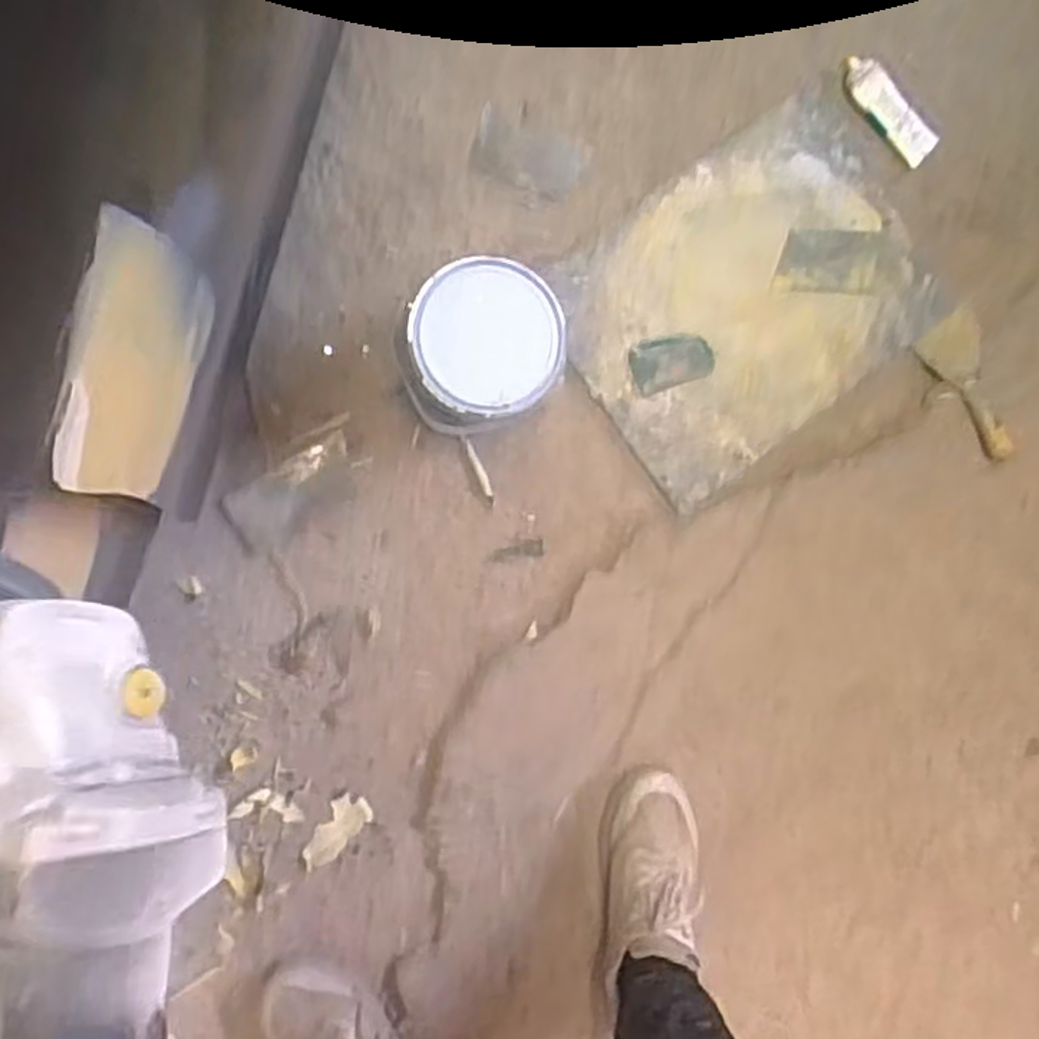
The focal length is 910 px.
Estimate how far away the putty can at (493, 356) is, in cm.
95.3
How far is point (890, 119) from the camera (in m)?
1.077
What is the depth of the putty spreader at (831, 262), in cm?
108.9
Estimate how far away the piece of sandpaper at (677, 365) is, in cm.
106.7
